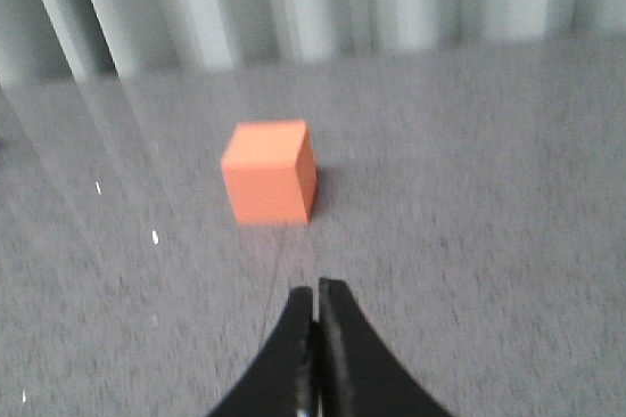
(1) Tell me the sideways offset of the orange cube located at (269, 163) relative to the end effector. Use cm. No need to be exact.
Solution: 4 centimeters left, more or less.
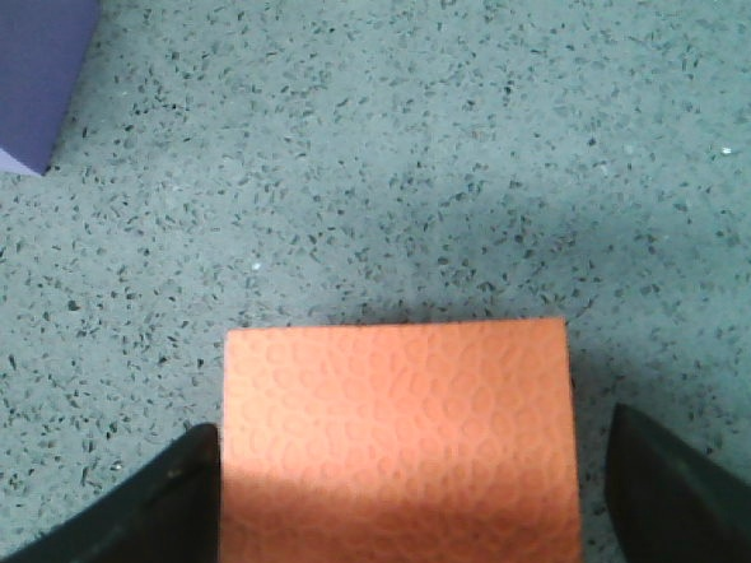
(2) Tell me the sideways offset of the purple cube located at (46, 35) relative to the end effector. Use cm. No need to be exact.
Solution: 10 centimeters left, more or less.
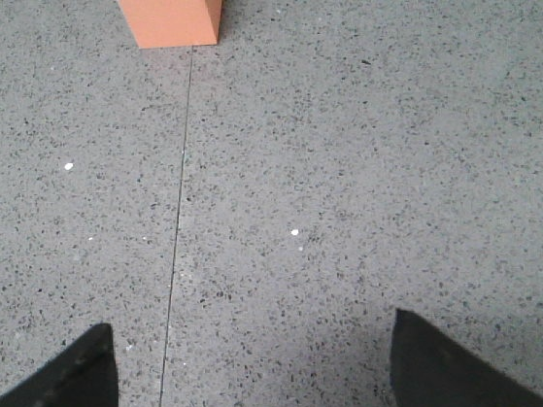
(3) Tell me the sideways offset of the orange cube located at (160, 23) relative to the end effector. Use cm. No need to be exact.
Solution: 6 centimeters left, more or less.
